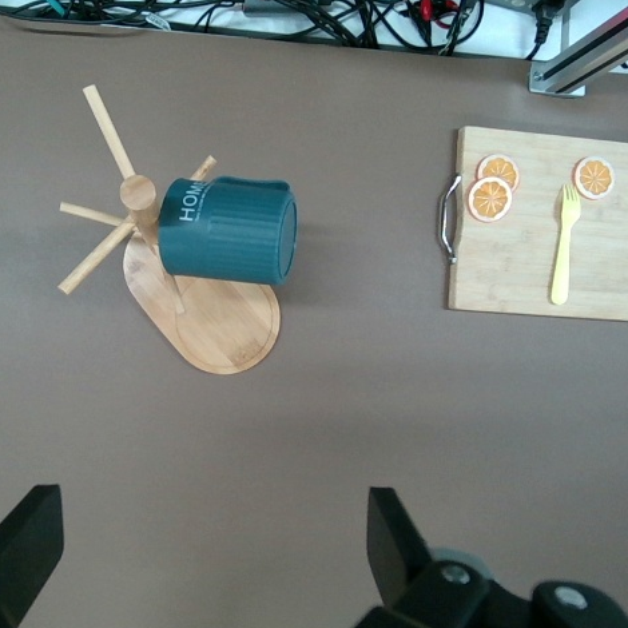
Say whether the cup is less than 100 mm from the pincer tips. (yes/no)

no

